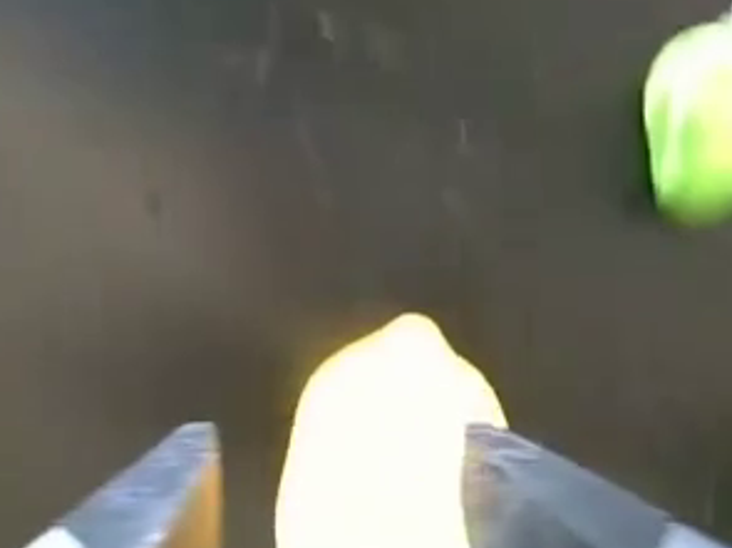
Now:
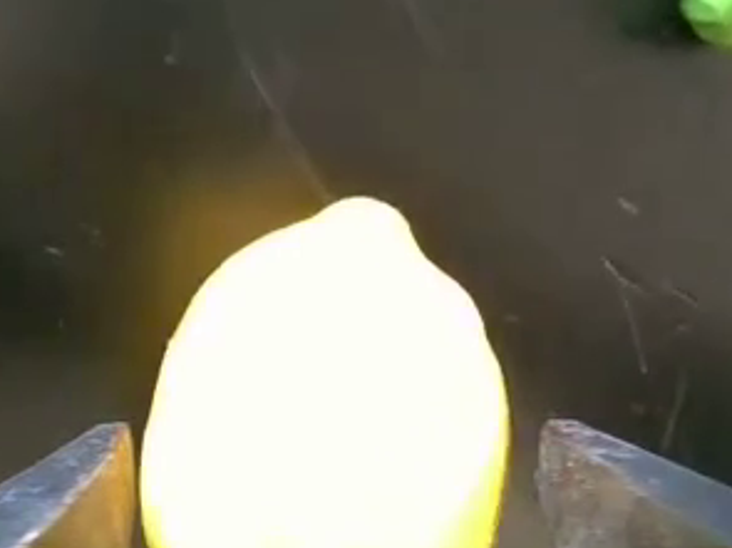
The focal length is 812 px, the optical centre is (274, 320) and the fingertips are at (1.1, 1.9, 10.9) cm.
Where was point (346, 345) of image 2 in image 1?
[402, 410]
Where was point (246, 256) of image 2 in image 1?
[336, 360]
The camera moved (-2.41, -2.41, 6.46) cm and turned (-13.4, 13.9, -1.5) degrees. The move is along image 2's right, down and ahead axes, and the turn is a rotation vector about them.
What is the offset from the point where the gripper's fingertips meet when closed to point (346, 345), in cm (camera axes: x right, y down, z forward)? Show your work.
In image 1: (402, 410)
Lens distortion: small
Corrected for the turn = (402, 410) rotated by (13.4, -13.9, 1.5) degrees = (203, 219)
Parallax in x = 203 - 346 = -143 px
Pixels from centre = 203 - 274 = -71 px
Depth = (focal length * move right - pixels from centre * move ahead) / parallax = (812 * (-2.41) - (-71) * 6.46) / (-143) = (-1956.92 - (-458.66)) / (-143) = -1498.26 / (-143) = 10.5 cm
Right of the camera = (x - centre x) * depth / focal length = (346 - 274) * 10.5 / 812 = 0.9 cm
Down from the camera = (y - centre y) * depth / focal length = (345 - 320) * 10.5 / 812 = 0.3 cm
Offset = (right, down, depth) - fingertips = (0.9, 0.3, 10.5) - (1.1, 1.9, 10.9) = (-0.2, -1.6, -0.4) cm
Between the fingers? maybe
